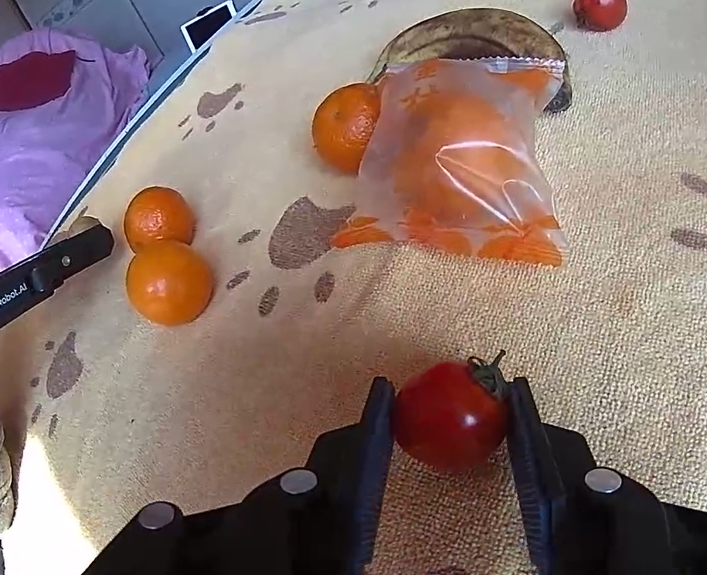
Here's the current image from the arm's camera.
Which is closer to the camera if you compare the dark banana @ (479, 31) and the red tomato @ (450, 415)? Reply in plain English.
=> The red tomato is the nearer one.
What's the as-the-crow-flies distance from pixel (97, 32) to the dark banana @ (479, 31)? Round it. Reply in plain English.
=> Just about 3.91 m.
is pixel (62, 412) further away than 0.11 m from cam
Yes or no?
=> yes
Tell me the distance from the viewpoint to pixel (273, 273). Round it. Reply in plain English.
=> The depth is 0.20 m.
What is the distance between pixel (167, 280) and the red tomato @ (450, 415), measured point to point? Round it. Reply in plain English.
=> I get 0.13 m.
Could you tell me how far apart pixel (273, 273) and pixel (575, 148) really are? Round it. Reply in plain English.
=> Looks like 0.13 m.
